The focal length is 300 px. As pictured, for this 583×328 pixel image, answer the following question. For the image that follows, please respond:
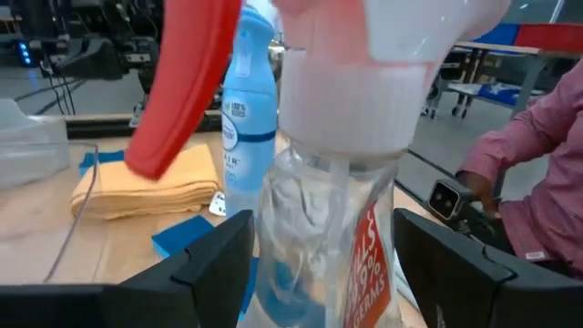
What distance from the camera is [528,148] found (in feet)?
2.128

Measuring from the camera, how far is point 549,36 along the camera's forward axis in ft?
7.047

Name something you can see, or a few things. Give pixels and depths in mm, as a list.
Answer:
- red-trigger bottle [329, 219]: 85 mm

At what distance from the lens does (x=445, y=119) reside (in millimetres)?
3787

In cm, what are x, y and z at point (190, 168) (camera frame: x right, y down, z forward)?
(-15.2, 0.2, 43.5)

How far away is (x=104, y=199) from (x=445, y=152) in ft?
9.647

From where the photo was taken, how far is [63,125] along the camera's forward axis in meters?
0.467

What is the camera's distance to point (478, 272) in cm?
6.3

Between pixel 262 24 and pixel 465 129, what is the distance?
3804mm

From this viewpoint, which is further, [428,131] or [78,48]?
[428,131]

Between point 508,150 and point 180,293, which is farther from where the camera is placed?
point 508,150

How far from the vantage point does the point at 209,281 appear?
67mm

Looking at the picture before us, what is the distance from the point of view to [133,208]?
0.377 m

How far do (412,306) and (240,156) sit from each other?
22.4 cm

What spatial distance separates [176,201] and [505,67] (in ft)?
12.427

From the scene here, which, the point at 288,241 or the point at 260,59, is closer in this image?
the point at 288,241

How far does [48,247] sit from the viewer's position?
12.70 inches

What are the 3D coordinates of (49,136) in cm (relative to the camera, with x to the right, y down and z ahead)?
(-37.8, -4.8, 45.1)
